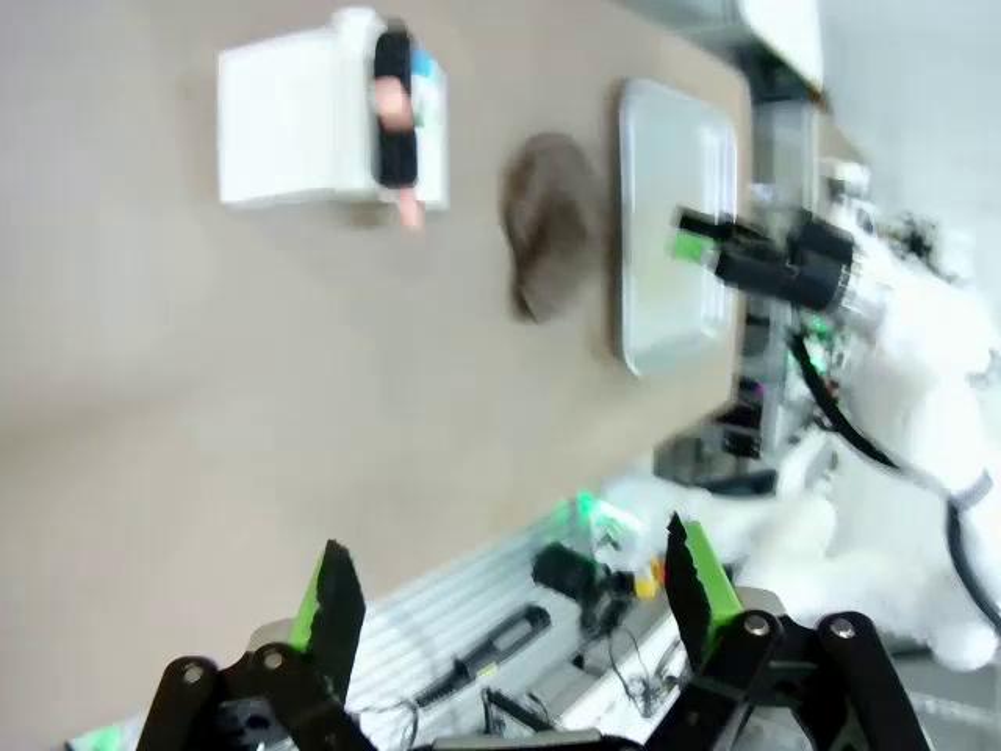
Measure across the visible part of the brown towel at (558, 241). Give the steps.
True size ≈ 17.5 cm
Opposite edges: (544, 133), (566, 301)
Size in the image = sqrt((566 - 544)^2 + (301 - 133)^2) = 169 px
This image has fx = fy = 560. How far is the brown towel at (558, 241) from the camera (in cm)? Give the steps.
Distance = focal length * true size / size in the image = 560 * 17.5 / 169 = 58.0 cm
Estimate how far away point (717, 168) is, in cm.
79.2
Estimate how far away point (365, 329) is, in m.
0.424
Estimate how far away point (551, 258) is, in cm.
54.0
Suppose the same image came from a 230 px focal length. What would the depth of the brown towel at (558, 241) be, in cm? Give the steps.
Distance = focal length * true size / size in the image = 230 * 17.5 / 169 = 23.8 cm
